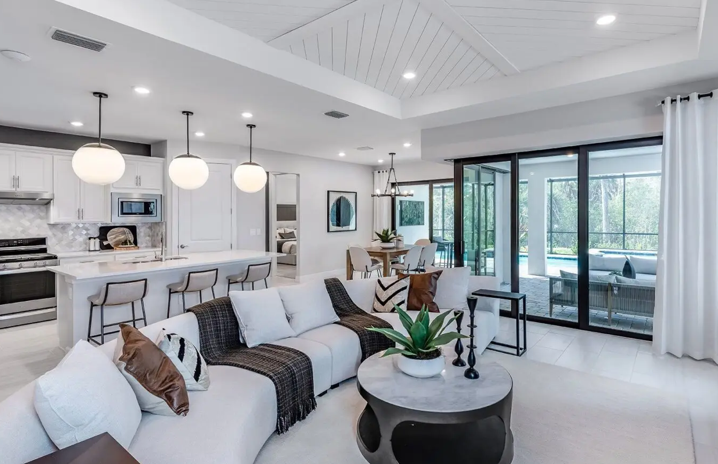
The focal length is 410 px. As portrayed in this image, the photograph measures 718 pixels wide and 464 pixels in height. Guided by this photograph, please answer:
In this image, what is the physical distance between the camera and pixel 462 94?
15.5 feet

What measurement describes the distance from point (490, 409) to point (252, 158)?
658 cm

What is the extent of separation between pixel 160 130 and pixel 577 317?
20.1ft

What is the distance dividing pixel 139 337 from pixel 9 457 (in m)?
0.84

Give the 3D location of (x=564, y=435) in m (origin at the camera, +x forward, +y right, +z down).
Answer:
(2.48, 1.30, 1.29)

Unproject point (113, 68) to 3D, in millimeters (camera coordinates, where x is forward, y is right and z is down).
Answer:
(3611, -2013, -1334)

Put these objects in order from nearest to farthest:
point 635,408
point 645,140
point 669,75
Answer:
point 635,408
point 669,75
point 645,140

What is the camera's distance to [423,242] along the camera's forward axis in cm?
837

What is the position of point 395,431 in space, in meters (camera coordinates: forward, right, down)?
(2.53, 0.23, 1.26)

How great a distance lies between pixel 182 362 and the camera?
2286mm

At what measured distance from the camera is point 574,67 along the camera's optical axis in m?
3.95

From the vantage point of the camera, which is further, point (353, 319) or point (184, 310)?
point (184, 310)

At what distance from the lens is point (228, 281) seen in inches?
209

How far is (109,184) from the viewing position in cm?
623

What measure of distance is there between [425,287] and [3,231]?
5.63 meters

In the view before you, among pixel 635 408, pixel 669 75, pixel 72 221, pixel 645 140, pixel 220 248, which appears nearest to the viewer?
pixel 635 408

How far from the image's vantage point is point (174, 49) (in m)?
3.20

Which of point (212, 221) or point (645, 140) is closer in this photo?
point (645, 140)

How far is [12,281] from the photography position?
5375 millimetres

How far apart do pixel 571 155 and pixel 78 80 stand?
205 inches

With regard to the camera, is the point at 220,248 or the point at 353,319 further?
the point at 220,248

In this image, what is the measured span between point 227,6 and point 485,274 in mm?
4451

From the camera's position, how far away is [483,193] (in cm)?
579
